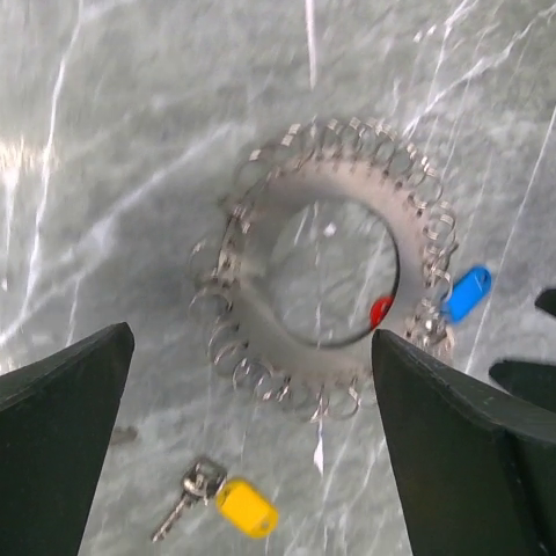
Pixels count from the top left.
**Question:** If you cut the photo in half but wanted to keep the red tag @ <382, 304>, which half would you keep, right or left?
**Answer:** right

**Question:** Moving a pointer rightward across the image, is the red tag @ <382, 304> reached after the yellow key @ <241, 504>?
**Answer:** yes

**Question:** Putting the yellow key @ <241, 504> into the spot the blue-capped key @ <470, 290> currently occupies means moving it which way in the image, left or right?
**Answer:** right

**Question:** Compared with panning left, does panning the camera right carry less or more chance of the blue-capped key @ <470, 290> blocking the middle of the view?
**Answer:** more

